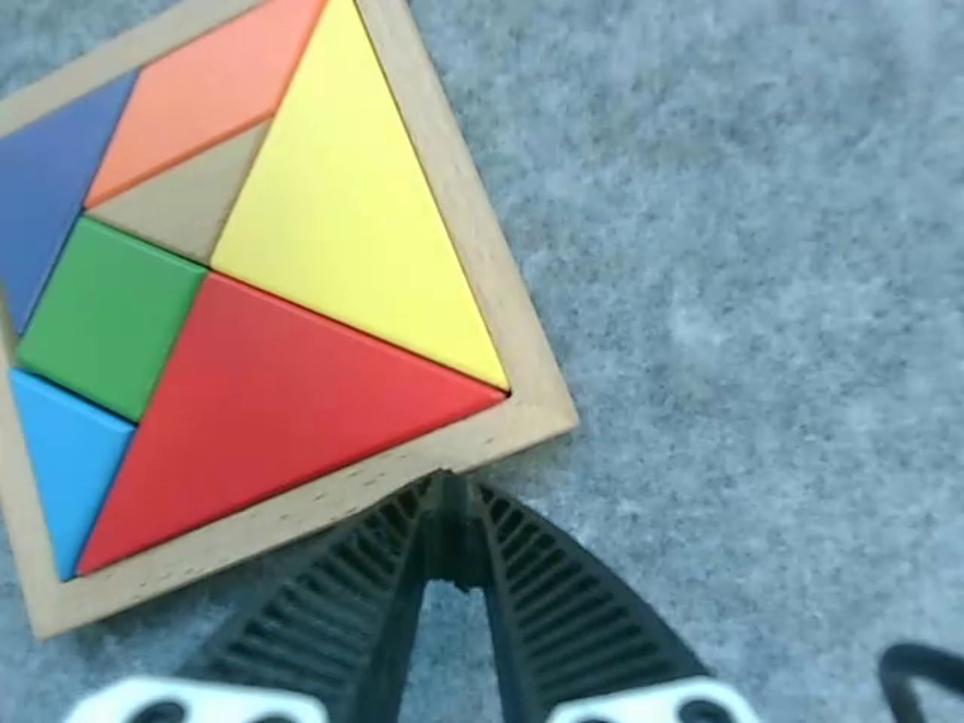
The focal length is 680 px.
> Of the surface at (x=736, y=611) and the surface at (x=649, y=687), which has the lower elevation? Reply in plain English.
It's the surface at (x=736, y=611).
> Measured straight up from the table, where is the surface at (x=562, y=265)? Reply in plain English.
It's 0.000 m up.
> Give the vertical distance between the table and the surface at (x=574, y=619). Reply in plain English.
Its height is 0.044 m.
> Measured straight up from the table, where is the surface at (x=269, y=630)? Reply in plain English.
It's 0.054 m up.
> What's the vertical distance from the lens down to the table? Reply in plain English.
It's 0.136 m up.
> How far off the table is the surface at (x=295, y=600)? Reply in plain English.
It's 0.049 m up.
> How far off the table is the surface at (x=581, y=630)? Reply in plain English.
It's 0.046 m up.
